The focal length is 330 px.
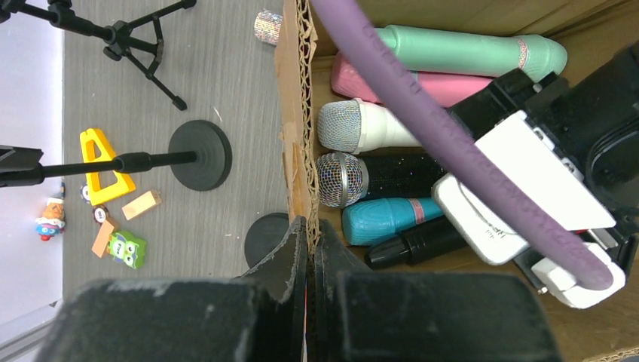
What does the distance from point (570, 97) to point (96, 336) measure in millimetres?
209

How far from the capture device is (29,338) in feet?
2.02

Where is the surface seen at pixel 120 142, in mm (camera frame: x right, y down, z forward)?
(-342, -67, 556)

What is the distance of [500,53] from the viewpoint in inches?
11.25

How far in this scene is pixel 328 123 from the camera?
0.923 ft

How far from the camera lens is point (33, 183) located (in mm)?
284

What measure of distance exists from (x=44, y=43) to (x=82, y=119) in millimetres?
139

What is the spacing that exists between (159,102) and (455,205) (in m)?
0.52

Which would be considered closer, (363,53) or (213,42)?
(363,53)

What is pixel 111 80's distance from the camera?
54.5 cm

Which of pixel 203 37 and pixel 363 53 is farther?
pixel 203 37

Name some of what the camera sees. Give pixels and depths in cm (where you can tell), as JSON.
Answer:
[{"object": "mint green microphone", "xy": [467, 51], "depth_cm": 27.7}, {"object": "pink microphone", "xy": [362, 79]}, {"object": "white microphone", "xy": [362, 124], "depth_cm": 27.6}, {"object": "blue microphone", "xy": [384, 219], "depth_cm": 28.9}, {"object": "glitter microphone", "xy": [354, 179], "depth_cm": 27.1}, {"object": "black microphone", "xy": [422, 241], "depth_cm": 27.5}]

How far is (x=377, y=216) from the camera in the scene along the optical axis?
0.950 ft

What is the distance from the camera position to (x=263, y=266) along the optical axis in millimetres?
89

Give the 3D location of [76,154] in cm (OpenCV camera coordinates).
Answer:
(-44.7, -5.1, 59.3)

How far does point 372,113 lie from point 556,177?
17.4 cm

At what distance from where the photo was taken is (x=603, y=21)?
0.922ft

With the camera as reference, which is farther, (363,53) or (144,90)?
(144,90)
